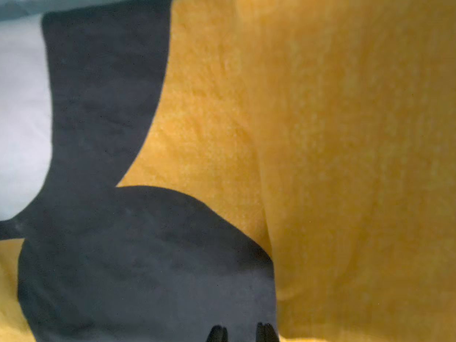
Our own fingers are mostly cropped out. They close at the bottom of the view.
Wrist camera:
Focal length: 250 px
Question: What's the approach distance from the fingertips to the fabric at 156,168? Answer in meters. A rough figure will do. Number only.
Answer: 0.04

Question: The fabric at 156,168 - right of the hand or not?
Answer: No.

